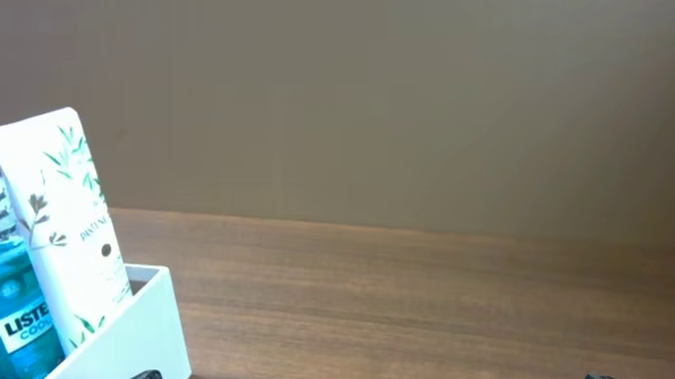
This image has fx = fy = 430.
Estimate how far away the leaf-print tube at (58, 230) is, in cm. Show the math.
Actual size ~ 4.9 cm
Edges: (28, 242), (107, 213)
Size in the image = sqrt((107 - 28)**2 + (242 - 213)**2) = 84 px
Depth = focal length * actual size / size in the image = 430 * 4.9 / 84 = 25.1 cm
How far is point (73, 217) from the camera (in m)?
0.251
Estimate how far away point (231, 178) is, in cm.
63.1
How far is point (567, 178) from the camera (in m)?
0.581
